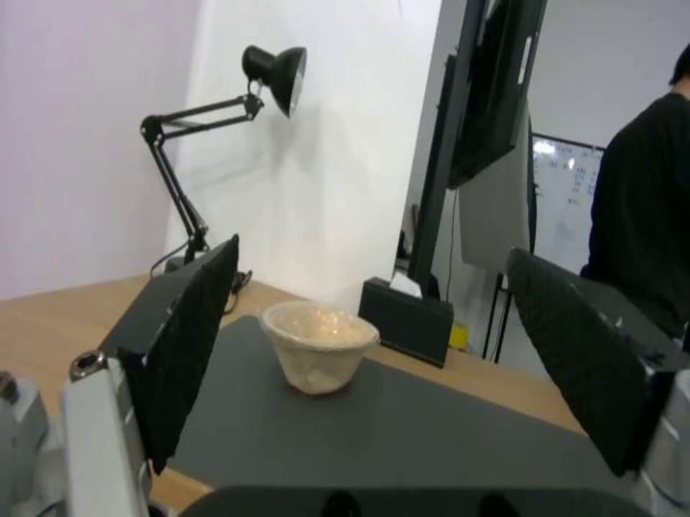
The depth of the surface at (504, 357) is 283.6 cm.
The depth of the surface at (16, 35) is 64.7 cm.
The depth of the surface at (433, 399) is 58.1 cm.
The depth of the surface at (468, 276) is 298.9 cm.
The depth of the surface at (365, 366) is 62.8 cm.
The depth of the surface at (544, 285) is 10.7 cm.
